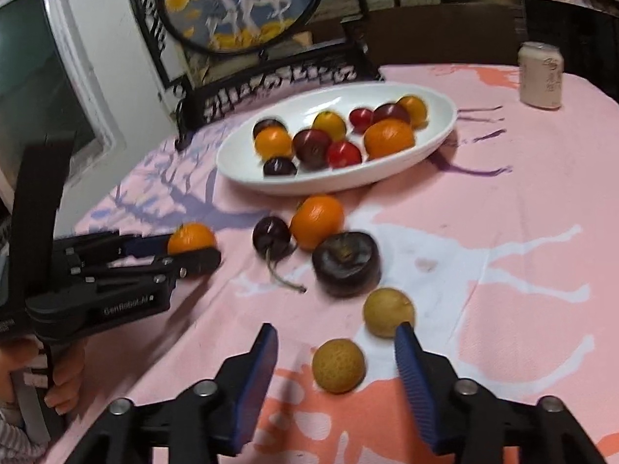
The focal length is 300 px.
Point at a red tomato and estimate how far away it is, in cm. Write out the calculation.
Location: (341, 154)
Edge pixels: (326, 157), (359, 150)
Apparent span = √((359 - 326)² + (157 - 150)²) = 34 px
Physical span ≈ 2.7 cm
Depth = focal length · physical span / apparent span = 300 · 2.7 / 34 = 23.8 cm
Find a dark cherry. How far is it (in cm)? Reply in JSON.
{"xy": [276, 167], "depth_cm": 24.0}
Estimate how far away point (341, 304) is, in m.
0.171
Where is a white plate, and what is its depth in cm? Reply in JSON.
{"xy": [238, 160], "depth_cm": 31.3}
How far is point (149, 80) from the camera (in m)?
1.067
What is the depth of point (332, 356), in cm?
12.9
